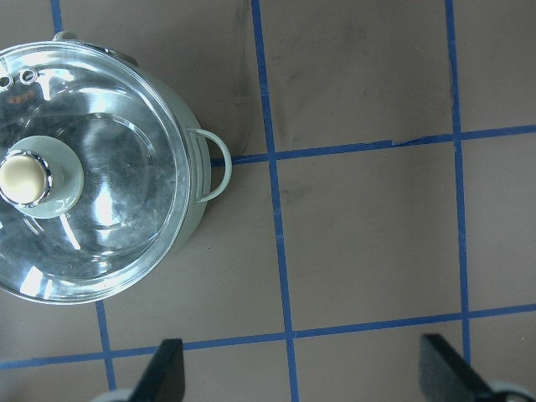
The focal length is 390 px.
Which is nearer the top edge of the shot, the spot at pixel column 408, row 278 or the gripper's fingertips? the spot at pixel column 408, row 278
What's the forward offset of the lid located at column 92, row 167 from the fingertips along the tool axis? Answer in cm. 21.0 centimeters
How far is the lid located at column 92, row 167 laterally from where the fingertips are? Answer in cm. left 17.9 centimeters
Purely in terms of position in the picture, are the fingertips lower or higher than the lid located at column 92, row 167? lower
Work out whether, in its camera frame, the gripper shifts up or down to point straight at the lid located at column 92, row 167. up
